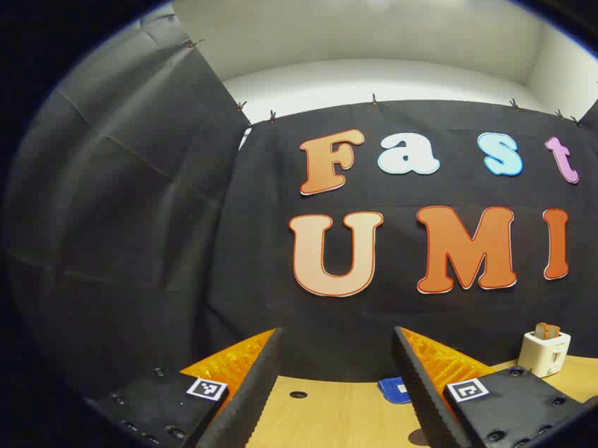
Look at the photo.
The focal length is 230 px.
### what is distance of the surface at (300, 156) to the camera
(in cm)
93.4 centimetres or so.

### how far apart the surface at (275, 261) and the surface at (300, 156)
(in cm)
Somewhere around 50.4 centimetres.

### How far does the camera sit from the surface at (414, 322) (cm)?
Maybe 53.0 centimetres.

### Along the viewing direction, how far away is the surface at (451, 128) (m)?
Estimated at 0.696 metres.

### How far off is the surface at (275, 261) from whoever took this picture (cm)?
Somewhere near 78.5 centimetres.

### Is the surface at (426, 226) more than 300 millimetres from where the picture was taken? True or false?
true

